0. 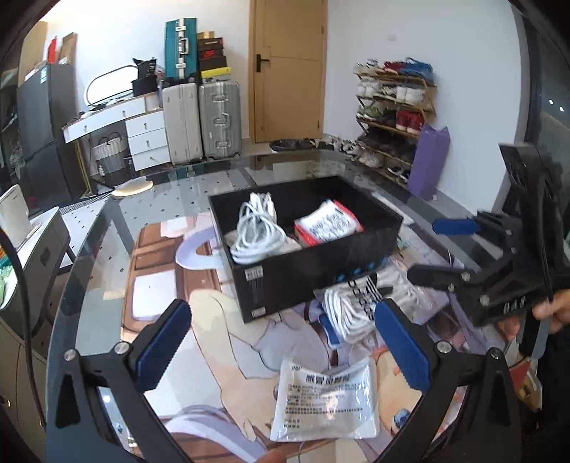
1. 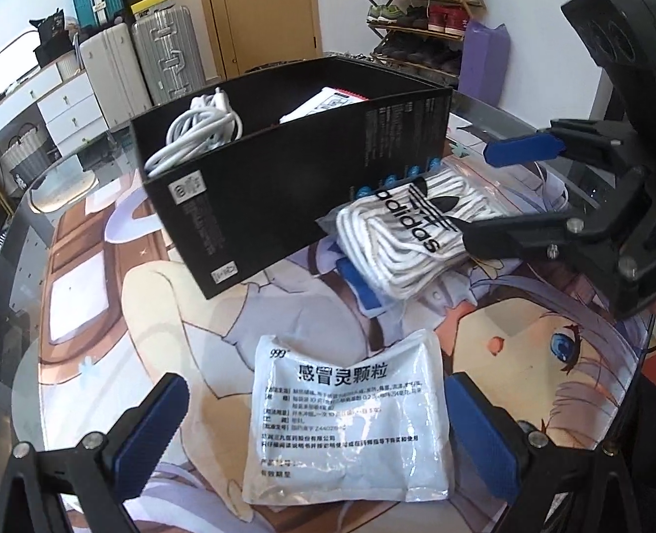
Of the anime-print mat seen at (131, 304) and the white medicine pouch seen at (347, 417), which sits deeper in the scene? The anime-print mat
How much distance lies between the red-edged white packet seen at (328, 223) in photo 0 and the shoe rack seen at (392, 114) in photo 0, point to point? 1.722 meters
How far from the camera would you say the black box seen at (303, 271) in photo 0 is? 0.178 meters
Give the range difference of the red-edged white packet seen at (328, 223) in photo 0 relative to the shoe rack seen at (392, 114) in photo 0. -1.165 meters
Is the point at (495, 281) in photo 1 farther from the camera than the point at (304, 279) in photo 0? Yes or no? No
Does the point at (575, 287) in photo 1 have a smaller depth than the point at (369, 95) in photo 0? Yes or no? Yes
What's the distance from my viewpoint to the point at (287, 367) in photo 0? 0.146 meters
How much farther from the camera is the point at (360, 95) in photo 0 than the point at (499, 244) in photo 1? 1.355 meters
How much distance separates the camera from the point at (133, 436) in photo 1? 0.061 meters
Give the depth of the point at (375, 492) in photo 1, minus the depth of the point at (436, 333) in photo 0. -0.085 meters
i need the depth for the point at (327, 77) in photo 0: 2.093 meters
